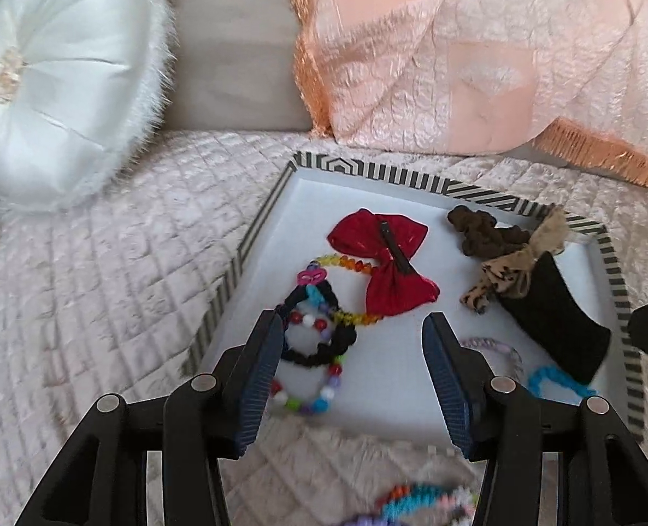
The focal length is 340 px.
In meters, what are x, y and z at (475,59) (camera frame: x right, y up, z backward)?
(0.163, 0.223, -0.293)

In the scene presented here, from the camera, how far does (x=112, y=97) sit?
0.268m

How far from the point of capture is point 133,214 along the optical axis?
1.056 ft

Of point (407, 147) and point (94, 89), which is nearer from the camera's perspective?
point (94, 89)

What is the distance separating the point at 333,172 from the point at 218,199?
0.122m

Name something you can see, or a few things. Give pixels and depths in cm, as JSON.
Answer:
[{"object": "brown scrunchie", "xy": [484, 233], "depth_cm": 27.1}, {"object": "red bow clip", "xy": [383, 260], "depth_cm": 26.3}, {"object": "quilted bedspread", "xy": [82, 299], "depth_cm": 26.0}]

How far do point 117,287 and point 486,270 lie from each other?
0.316 m

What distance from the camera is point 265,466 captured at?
0.618 ft

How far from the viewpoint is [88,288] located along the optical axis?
0.876 ft

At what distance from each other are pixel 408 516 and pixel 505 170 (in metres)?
0.386

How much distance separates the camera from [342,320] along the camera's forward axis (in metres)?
0.235

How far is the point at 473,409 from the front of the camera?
0.070 m

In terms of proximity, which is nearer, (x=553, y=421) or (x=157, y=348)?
(x=553, y=421)

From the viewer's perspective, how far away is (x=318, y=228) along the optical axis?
30.0 cm

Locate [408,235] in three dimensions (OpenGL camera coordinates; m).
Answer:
(0.071, 0.023, -0.279)

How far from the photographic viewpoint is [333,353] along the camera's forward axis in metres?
0.220

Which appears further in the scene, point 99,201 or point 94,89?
point 99,201

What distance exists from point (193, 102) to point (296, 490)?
46.9cm
